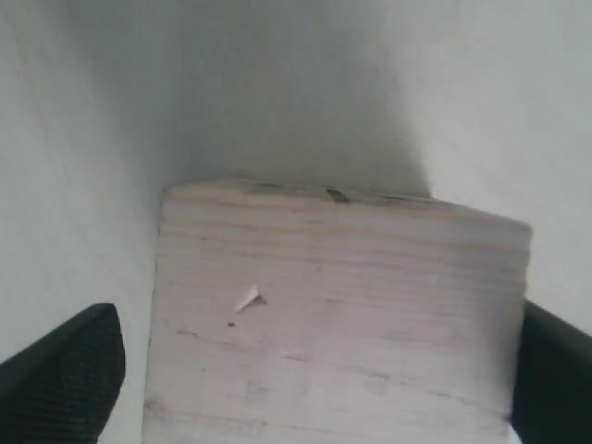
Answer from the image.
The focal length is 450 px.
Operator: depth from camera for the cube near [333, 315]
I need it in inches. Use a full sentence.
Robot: Relative to the camera, the cube near [333, 315] sits at a depth of 3.6 inches.
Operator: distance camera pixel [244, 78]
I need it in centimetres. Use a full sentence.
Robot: The range from the camera to pixel [244, 78] is 18.0 centimetres.
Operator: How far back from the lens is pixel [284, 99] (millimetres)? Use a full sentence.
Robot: From where the picture was taken, pixel [284, 99] is about 179 millimetres away.
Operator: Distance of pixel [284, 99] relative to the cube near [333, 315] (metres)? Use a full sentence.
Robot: distance from the cube near [333, 315] to pixel [284, 99] is roughly 0.108 metres
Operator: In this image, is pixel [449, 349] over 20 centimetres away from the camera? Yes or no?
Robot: no
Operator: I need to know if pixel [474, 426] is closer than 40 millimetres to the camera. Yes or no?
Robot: no
